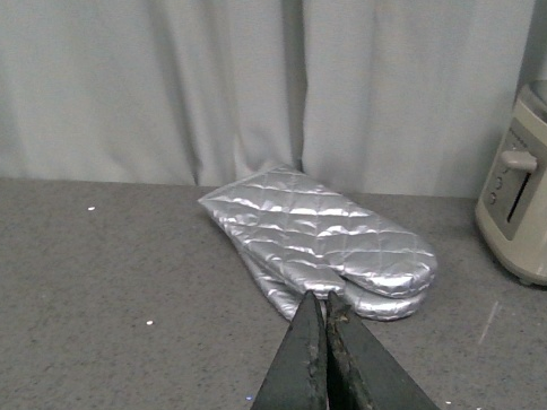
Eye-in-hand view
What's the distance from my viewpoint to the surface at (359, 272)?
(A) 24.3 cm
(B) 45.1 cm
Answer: B
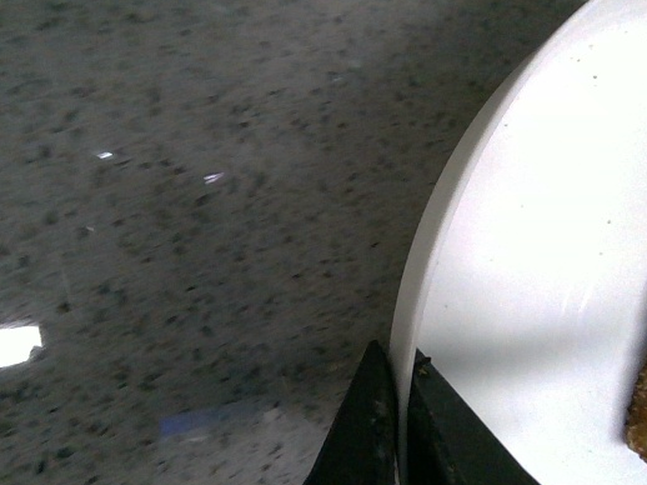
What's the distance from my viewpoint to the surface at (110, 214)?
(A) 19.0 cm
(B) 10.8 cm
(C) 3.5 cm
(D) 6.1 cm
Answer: B
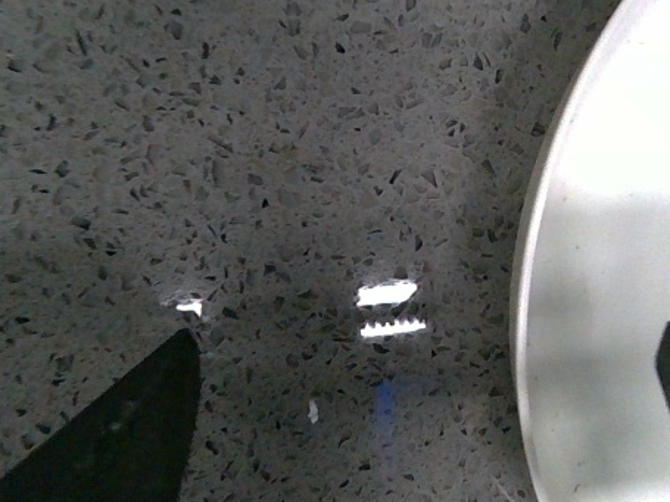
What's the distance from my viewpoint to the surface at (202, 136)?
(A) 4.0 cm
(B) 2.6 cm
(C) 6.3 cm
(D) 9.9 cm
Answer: D
